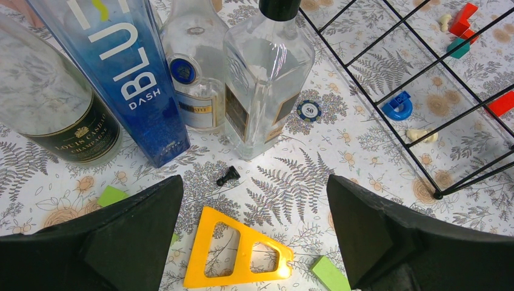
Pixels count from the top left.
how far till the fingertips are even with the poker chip 23.9 cm.
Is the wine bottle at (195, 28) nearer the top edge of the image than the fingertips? Yes.
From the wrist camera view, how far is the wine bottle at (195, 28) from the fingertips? 17.3 cm.
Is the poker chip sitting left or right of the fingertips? Right.
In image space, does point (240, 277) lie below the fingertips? Yes.
